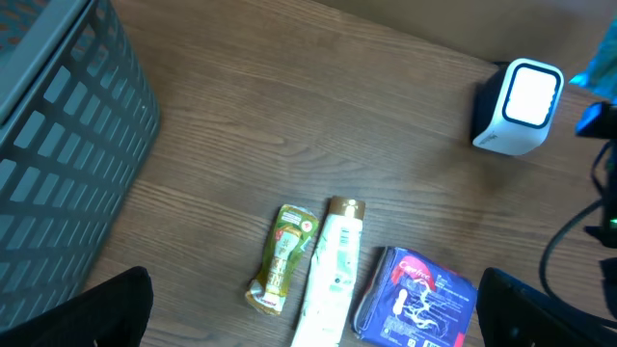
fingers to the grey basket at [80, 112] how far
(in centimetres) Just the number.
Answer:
26.0
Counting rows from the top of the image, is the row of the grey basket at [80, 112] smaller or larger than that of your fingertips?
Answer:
smaller
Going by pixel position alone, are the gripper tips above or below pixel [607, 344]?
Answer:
above
